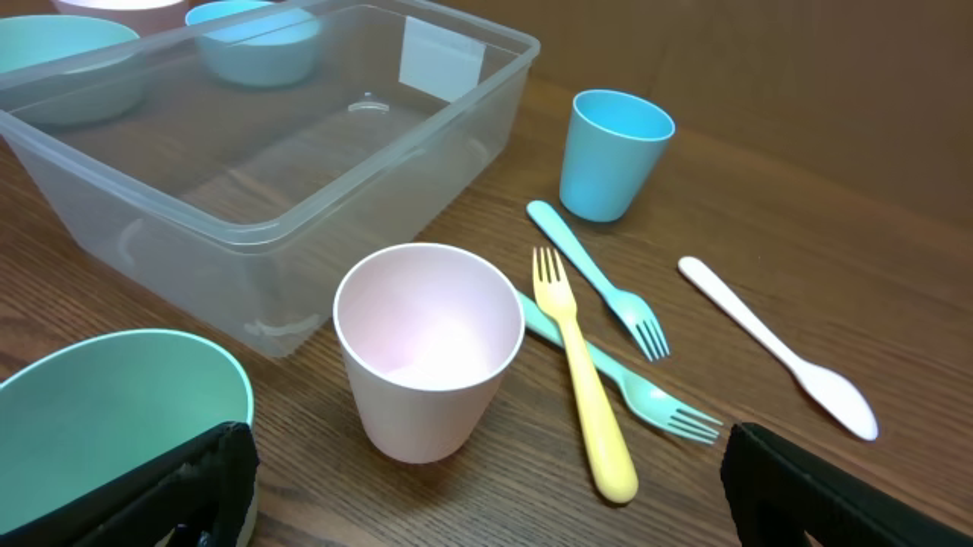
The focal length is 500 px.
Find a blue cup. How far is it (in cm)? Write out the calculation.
Location: (602, 187)
Opposite edges: (605, 221), (627, 94)
Size in the image = sqrt((627 - 605)^2 + (221 - 94)^2) = 129 px
Actual size: about 10.1 cm
Distance = focal length * actual size / size in the image = 500 * 10.1 / 129 = 39.1 cm
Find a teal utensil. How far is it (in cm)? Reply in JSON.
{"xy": [630, 306], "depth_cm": 32.0}
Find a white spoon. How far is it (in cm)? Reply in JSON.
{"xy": [823, 382], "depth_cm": 30.1}
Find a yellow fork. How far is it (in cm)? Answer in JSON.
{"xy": [610, 461], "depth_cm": 24.0}
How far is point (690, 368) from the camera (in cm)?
30.5
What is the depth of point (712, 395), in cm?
29.3
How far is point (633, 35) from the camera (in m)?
0.543
